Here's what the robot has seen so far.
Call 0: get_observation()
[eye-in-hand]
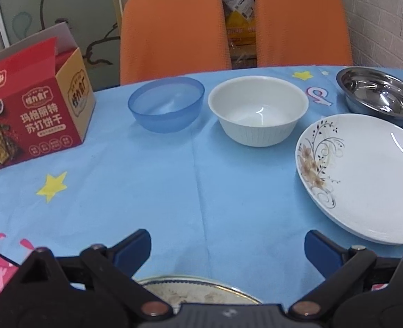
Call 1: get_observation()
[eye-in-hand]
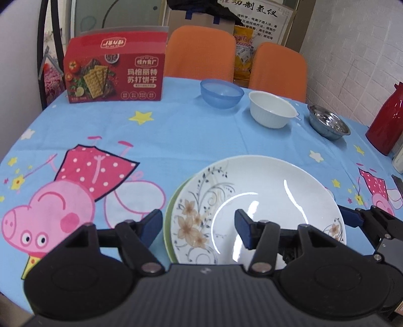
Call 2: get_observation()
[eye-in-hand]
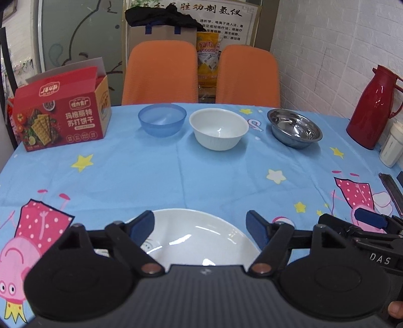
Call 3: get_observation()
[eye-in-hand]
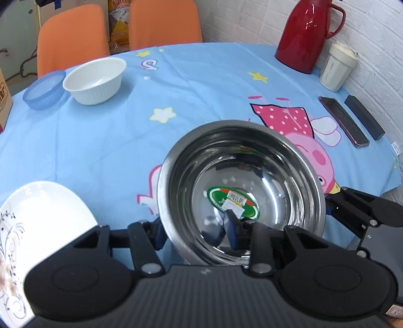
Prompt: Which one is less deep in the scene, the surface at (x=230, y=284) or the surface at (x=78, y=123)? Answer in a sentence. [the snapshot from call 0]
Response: Of the surface at (x=230, y=284) and the surface at (x=78, y=123), the camera is closer to the surface at (x=230, y=284).

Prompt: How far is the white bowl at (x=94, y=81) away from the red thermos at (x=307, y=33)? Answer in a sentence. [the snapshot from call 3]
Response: The actual distance between the white bowl at (x=94, y=81) and the red thermos at (x=307, y=33) is close to 54.4 centimetres.

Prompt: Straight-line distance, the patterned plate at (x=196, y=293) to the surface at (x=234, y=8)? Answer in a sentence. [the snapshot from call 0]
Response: The actual distance between the patterned plate at (x=196, y=293) and the surface at (x=234, y=8) is close to 116.3 centimetres.

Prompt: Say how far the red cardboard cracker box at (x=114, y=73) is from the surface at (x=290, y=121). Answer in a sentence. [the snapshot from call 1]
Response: The straight-line distance between the red cardboard cracker box at (x=114, y=73) and the surface at (x=290, y=121) is 42.0 centimetres.

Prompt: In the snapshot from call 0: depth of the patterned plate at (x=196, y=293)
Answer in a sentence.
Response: The depth at the patterned plate at (x=196, y=293) is 15.2 centimetres.

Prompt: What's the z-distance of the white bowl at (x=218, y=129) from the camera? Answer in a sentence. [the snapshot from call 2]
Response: Measured from the camera, the white bowl at (x=218, y=129) is 39.9 centimetres away.

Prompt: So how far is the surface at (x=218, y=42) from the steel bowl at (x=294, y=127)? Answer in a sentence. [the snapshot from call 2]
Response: The distance of the surface at (x=218, y=42) from the steel bowl at (x=294, y=127) is about 104.1 centimetres.

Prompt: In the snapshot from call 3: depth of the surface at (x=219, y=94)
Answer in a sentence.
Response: The distance between the lens and the surface at (x=219, y=94) is 30.9 centimetres.

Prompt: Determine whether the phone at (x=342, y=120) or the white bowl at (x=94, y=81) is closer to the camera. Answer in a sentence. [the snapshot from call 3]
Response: Looking at the phone at (x=342, y=120) and the white bowl at (x=94, y=81), the camera sits closer to the white bowl.

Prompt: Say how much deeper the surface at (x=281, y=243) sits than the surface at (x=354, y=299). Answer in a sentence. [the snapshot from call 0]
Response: From the camera, the surface at (x=281, y=243) is more distant than the surface at (x=354, y=299) by 14.9 centimetres.

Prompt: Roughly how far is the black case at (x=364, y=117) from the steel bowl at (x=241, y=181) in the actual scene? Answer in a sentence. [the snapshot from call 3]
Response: The vector from the black case at (x=364, y=117) to the steel bowl at (x=241, y=181) has a length of 44.7 centimetres.

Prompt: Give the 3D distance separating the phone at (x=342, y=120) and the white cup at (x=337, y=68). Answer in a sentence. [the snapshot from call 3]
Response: From the phone at (x=342, y=120) to the white cup at (x=337, y=68) it is 18.6 centimetres.

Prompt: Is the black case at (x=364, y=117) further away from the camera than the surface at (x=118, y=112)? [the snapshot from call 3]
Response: yes

